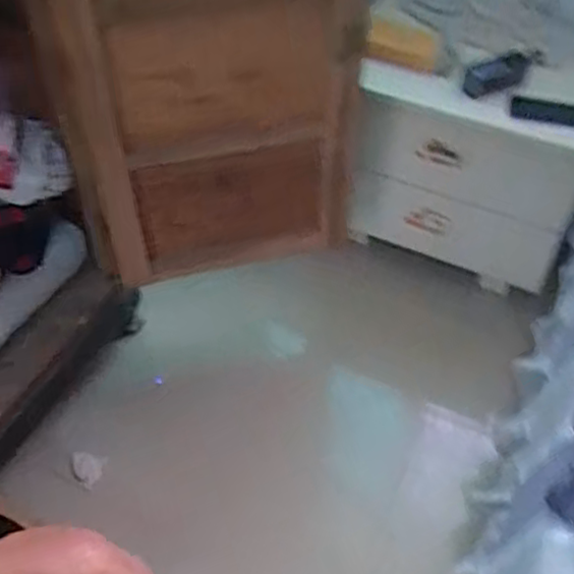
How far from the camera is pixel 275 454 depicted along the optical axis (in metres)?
1.854

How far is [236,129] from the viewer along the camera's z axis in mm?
1223

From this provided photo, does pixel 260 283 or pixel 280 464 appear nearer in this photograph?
pixel 260 283

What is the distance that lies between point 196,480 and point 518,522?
3.321ft

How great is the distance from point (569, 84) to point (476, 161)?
0.761 ft

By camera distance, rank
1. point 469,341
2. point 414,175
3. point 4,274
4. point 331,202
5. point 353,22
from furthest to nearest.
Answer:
point 469,341 > point 414,175 > point 331,202 > point 4,274 > point 353,22

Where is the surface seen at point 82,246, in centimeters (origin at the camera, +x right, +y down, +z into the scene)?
(-36.7, -7.2, 129.6)

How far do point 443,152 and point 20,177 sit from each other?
0.828 metres

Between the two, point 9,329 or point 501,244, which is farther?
point 501,244

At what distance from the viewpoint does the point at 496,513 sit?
1.020 metres

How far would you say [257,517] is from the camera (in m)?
1.852

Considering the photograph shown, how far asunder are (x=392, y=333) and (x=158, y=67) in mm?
936

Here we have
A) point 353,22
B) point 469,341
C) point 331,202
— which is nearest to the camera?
point 353,22

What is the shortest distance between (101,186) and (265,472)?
946 millimetres

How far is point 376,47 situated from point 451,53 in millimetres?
164

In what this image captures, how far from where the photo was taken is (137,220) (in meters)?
1.296

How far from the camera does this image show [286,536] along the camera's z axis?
1.865 meters

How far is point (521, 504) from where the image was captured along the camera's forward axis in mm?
962

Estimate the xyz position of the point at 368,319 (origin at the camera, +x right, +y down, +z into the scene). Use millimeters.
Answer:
(201, 78, 1764)

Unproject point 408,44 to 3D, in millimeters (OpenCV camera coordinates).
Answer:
(249, -497, 1464)

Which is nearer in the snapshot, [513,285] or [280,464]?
[513,285]

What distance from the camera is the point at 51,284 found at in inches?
50.67

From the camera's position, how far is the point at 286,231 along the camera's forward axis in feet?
4.622
